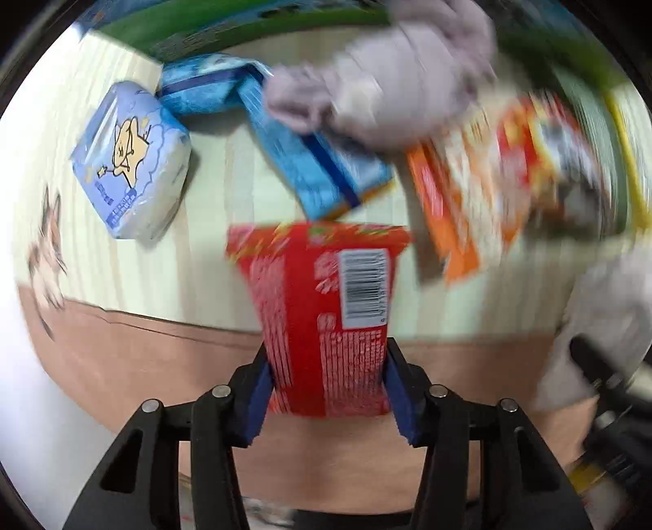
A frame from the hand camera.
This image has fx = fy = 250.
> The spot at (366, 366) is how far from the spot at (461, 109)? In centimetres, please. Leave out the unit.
12.3
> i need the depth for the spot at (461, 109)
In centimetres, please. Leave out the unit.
8.2
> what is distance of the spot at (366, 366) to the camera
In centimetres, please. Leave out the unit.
9.8
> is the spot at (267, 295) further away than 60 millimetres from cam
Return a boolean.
True
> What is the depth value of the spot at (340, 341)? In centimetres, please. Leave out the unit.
9.4
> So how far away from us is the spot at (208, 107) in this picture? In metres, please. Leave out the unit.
0.104
